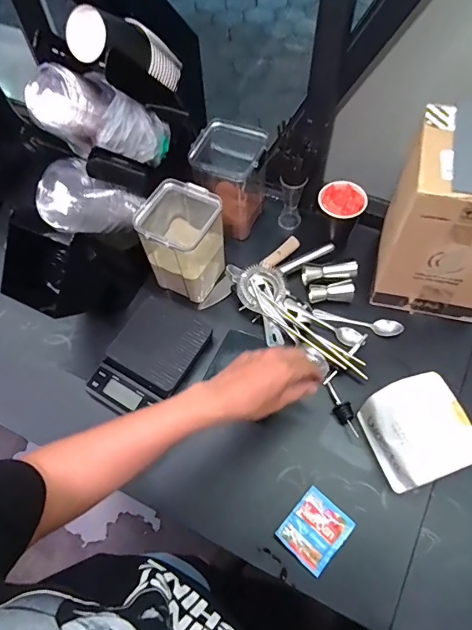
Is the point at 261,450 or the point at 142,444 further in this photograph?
the point at 261,450

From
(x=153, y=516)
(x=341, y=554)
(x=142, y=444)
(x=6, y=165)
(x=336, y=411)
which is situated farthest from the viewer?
(x=153, y=516)

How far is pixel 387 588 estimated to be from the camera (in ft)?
1.684

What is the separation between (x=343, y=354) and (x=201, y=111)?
502mm

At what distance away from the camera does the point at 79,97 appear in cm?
52.8

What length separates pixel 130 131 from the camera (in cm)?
57.1

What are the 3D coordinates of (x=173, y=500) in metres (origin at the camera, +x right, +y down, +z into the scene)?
(-0.090, 0.270, 0.577)

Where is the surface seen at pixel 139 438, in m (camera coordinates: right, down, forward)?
(-0.103, 0.132, 0.429)

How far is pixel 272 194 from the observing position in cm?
83.8

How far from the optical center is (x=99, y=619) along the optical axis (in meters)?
0.244

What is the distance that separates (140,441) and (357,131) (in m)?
0.648

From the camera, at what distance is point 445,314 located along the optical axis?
687 millimetres

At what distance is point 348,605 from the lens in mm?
505

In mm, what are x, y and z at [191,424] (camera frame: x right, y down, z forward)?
(-49, 121, 445)

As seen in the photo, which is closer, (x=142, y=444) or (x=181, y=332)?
(x=142, y=444)

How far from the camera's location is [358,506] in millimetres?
570

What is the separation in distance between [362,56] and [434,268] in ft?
1.023

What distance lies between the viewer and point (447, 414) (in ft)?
1.787

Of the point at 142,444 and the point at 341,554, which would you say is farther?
the point at 341,554

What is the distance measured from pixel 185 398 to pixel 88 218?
301 millimetres

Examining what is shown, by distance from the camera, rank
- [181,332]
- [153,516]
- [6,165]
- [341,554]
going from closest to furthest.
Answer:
1. [341,554]
2. [181,332]
3. [6,165]
4. [153,516]

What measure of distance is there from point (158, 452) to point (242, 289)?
0.329 meters

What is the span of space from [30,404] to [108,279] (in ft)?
0.884
